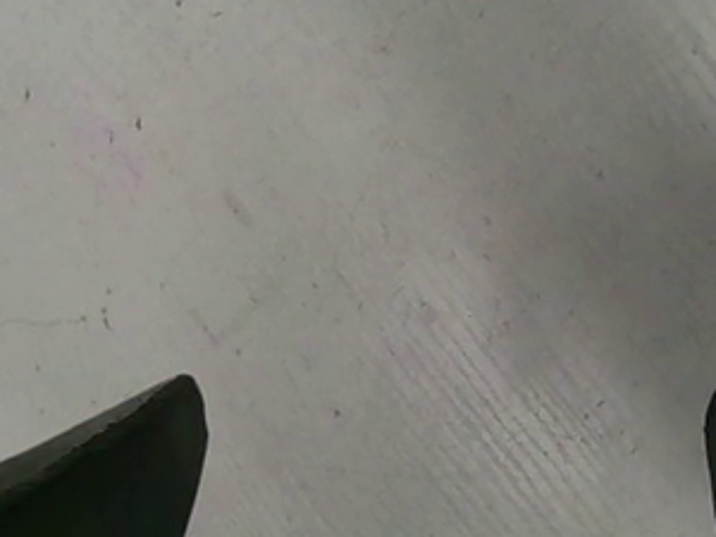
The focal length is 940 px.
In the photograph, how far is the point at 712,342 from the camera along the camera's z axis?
217 mm

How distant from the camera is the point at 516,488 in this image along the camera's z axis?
0.239m

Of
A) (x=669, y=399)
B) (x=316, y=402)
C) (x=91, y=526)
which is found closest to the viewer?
(x=91, y=526)

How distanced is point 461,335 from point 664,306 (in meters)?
0.052

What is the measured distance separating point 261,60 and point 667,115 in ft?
0.349

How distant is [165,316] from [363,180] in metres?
0.071

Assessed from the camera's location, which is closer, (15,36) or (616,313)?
(616,313)

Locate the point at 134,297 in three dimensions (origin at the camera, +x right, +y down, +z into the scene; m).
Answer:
(-0.062, 0.008, 0.276)

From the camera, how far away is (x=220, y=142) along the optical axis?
260 millimetres

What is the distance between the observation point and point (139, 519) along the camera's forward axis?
0.416ft

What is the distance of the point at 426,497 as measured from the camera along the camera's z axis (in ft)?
0.817

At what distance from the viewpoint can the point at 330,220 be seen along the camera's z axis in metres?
0.251

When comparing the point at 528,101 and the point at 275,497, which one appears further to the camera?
the point at 275,497

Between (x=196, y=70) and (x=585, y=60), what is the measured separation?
105 millimetres

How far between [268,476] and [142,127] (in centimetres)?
10.3

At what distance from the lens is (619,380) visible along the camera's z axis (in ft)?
0.742

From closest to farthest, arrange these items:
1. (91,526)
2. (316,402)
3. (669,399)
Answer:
(91,526), (669,399), (316,402)

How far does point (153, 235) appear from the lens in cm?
27.1

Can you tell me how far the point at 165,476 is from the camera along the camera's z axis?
5.38 inches

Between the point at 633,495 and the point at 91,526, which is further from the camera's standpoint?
the point at 633,495

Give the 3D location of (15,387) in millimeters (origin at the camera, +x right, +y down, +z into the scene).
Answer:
(-101, 36, 295)

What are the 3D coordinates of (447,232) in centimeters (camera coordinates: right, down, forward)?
(2.3, -0.9, 23.9)

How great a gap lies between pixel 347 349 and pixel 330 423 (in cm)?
2.1
